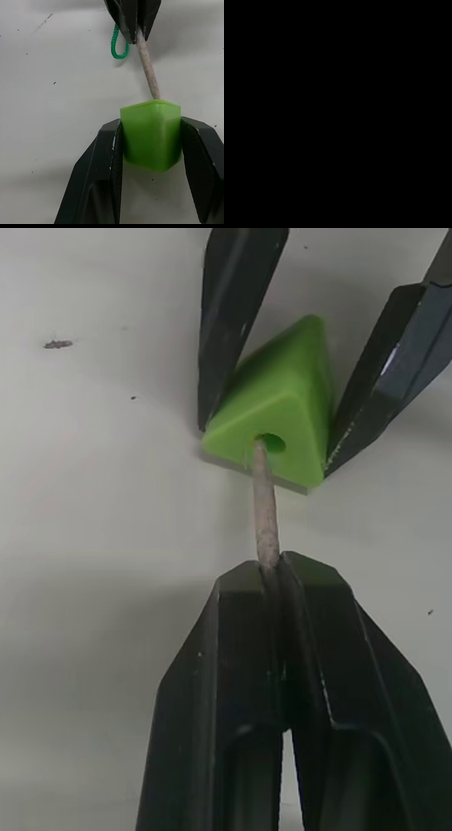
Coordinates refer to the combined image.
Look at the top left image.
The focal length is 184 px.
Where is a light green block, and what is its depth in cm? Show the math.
Position in the image: (151, 133)
Edges: (150, 100), (151, 169)
Apparent span = √((151 − 150)² + (169 − 100)²) = 69 px
Physical span ≈ 3.1 cm
Distance = focal length × physical span ÷ apparent span = 184 × 3.1 ÷ 69 = 8.3 cm
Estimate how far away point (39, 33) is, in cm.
11.8
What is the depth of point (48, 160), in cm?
9.3
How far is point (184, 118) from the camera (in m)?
0.090
